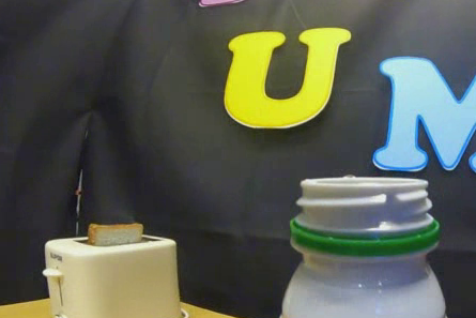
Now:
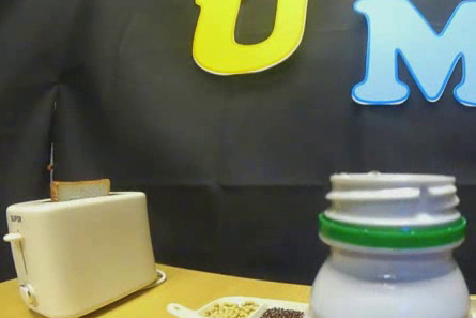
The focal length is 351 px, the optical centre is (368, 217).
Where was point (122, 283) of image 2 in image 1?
out of view
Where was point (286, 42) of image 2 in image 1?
[314, 99]
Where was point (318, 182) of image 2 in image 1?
hidden
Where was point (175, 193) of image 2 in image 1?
[202, 238]
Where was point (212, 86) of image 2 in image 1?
[243, 136]
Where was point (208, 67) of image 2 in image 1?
[239, 119]
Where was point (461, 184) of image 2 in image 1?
[469, 249]
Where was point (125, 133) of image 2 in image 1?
[156, 171]
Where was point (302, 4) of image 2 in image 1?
[331, 60]
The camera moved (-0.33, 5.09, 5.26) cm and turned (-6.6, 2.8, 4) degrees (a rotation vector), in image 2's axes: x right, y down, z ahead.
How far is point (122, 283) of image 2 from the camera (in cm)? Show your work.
Same point in image 1: out of view, so can't triangulate
Depth by eye ≈ 39.9 cm
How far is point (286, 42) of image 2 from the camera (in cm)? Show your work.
Same point in image 1: (314, 99)
Lens distortion: too large to triangulate
Depth by eye ≈ 63.4 cm
